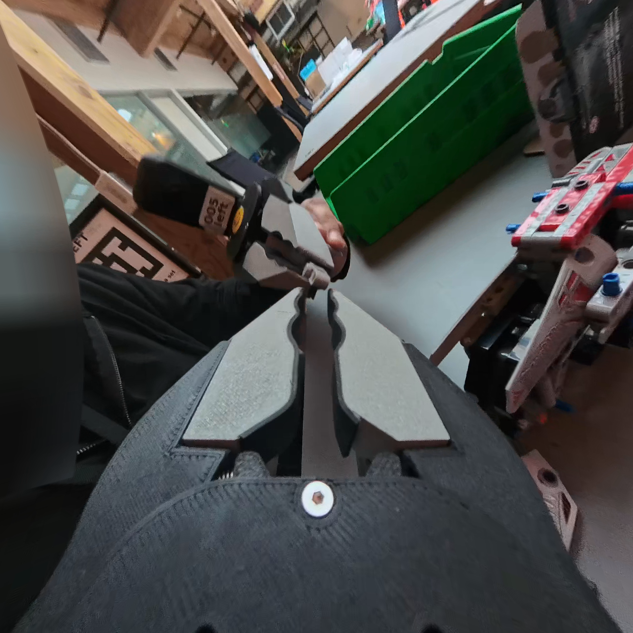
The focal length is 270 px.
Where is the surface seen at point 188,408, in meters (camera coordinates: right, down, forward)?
(-0.034, 0.025, 0.071)

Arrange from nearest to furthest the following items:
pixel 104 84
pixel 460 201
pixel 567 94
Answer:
1. pixel 567 94
2. pixel 460 201
3. pixel 104 84

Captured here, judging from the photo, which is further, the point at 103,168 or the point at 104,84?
the point at 104,84

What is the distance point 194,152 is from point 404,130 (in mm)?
4892

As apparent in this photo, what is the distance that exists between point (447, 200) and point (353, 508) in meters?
0.387

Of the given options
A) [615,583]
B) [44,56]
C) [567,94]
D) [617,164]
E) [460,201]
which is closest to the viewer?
[615,583]

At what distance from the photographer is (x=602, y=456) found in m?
0.132

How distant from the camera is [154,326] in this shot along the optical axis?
37.3cm

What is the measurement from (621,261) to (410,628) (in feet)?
0.527

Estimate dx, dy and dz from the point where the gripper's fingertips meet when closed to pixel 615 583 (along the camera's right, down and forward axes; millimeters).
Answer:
(123, 124, -44)

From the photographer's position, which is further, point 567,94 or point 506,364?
point 567,94

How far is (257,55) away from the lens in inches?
161.96

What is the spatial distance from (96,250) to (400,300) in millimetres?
815

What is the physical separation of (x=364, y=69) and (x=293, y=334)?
1.816m

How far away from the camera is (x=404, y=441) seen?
6.4 cm

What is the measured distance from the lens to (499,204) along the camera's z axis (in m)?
0.279

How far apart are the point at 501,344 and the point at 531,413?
38mm

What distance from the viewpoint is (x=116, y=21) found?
12.730 feet

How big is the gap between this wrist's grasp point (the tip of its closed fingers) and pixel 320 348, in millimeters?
189

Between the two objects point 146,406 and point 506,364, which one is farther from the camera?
point 146,406

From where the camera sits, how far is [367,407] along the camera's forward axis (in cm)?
7.2

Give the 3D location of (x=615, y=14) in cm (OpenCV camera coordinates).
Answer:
(20.8, -21.0, 18.4)

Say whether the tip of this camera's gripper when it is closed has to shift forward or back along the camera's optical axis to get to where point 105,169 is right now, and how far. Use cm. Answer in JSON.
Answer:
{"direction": "forward", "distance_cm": 67.9}

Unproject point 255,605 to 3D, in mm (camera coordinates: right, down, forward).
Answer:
(-9, 42, 38)

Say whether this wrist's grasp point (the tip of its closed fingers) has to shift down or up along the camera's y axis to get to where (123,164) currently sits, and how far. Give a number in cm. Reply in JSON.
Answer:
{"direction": "up", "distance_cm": 45.6}

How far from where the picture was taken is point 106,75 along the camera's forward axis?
322.5cm

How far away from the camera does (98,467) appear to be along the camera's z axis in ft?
0.775
